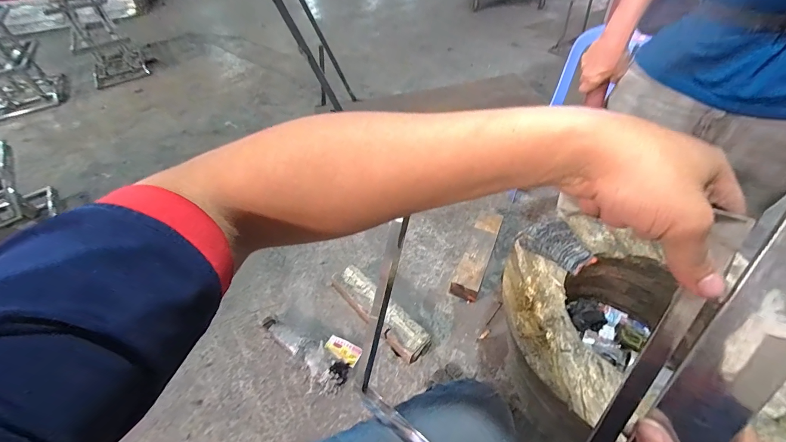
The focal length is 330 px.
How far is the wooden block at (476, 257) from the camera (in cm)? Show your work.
Endpoints: (489, 213), (460, 298)
True span ≈ 32.7 cm
Span in the image = √((489 - 460)² + (298 - 213)²) = 90 px
Depth = focal length × true span / span in the image = 330 × 32.7 / 90 = 119.9 cm
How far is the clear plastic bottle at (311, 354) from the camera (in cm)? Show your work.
Endpoints: (268, 316), (339, 388)
True span ≈ 30.9 cm
Span in the image = √((339 - 268)² + (388 - 316)²) = 101 px
Depth = focal length × true span / span in the image = 330 × 30.9 / 101 = 101.0 cm
